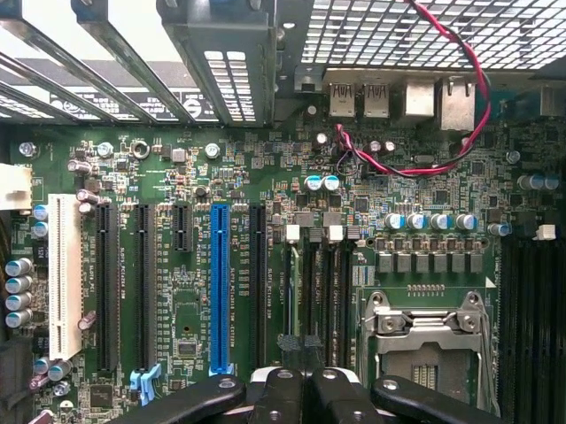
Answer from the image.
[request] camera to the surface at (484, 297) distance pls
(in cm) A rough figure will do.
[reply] Approximately 20 cm.
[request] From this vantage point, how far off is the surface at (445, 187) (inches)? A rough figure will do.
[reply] Approximately 8 in.
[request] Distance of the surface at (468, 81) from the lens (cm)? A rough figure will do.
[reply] Approximately 17 cm.
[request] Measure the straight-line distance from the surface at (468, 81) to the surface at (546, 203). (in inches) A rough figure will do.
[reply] Approximately 4 in.
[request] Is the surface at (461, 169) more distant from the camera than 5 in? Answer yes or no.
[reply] Yes.
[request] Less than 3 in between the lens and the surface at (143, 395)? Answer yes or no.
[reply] No.
